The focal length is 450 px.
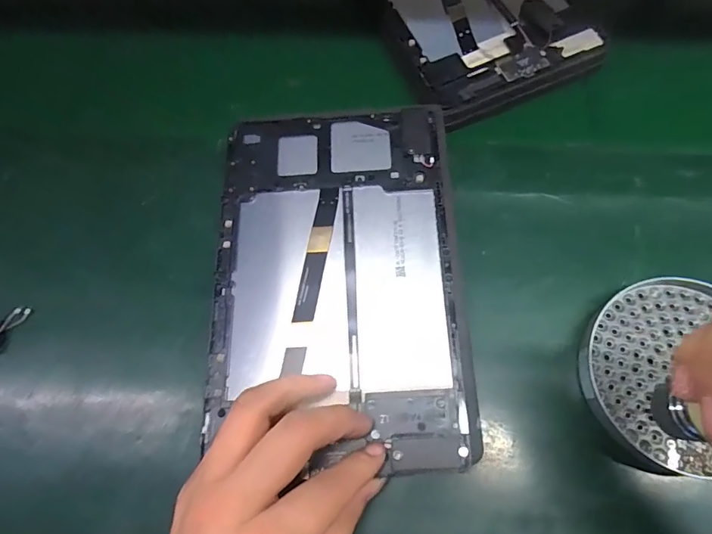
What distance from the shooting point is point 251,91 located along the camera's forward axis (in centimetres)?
136.8

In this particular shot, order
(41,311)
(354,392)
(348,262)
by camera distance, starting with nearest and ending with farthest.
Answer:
(354,392)
(348,262)
(41,311)

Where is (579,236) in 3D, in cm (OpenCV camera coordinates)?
(15.9, -2.2, 30.8)

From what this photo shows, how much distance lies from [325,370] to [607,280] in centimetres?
20.0

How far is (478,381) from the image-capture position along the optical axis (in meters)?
0.291

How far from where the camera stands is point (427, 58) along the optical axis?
34.9 cm

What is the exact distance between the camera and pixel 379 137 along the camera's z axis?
0.320m

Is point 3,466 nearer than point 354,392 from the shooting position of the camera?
No

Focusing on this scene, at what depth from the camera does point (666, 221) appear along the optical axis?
0.300m

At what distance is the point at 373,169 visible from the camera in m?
0.312

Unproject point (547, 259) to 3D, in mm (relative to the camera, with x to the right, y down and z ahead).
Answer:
(136, -5, 308)

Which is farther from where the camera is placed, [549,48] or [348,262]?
[549,48]

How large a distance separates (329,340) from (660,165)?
0.289 metres

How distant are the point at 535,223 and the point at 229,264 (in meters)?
0.214

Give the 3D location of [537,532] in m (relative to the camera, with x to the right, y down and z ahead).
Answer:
(0.105, 0.154, 0.252)

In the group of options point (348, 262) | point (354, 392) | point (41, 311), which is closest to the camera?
point (354, 392)

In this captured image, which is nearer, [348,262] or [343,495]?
[343,495]

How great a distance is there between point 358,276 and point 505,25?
249 millimetres

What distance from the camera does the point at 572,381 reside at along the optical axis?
0.922ft

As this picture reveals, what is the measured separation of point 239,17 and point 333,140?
3.917 feet

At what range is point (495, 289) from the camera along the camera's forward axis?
30.7 cm

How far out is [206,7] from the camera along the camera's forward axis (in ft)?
4.115

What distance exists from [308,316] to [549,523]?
0.615 ft
